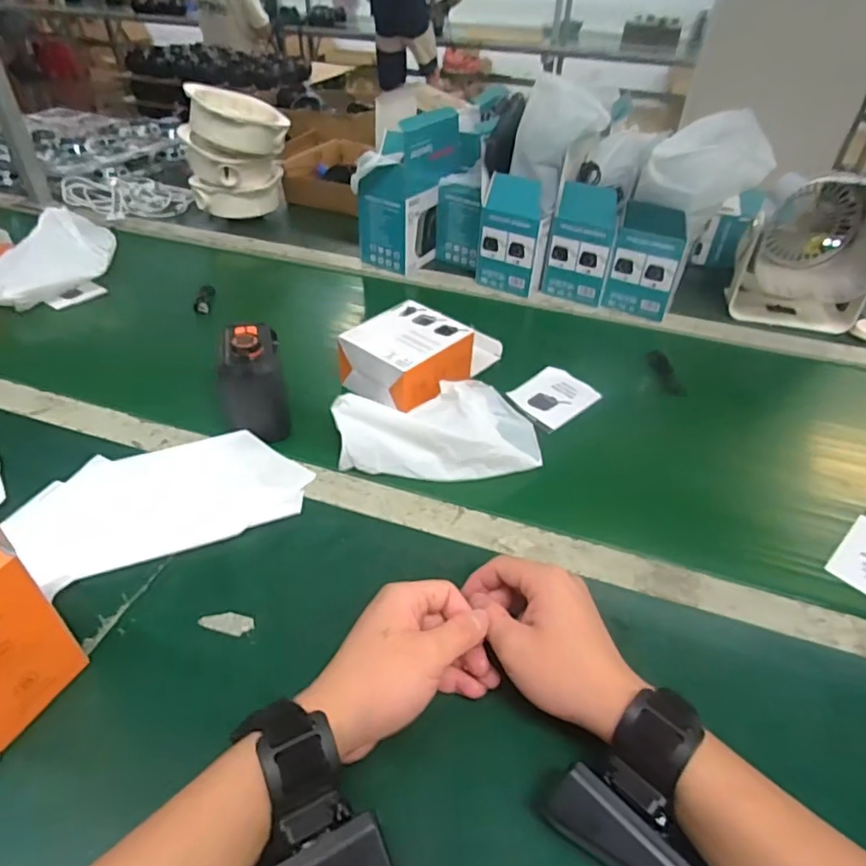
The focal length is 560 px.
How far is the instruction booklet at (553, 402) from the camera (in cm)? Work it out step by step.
Edges: (506, 394), (601, 397)
Actual size ≈ 10.6 cm
Size in the image = √((601 − 506)² + (397 − 394)²) = 95 px
Depth = focal length × actual size / size in the image = 560 × 10.6 / 95 = 62.5 cm
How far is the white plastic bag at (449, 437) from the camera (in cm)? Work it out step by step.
Edges: (339, 454), (536, 433)
Actual size ≈ 18.5 cm
Size in the image = √((536 − 339)² + (454 − 433)²) = 198 px
Depth = focal length × actual size / size in the image = 560 × 18.5 / 198 = 52.3 cm
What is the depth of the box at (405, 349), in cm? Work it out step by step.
Edges: (338, 355), (472, 355)
Actual size ≈ 14.5 cm
Size in the image = 472 − 338 = 134 px
Depth = focal length × actual size / size in the image = 560 × 14.5 / 134 = 60.6 cm
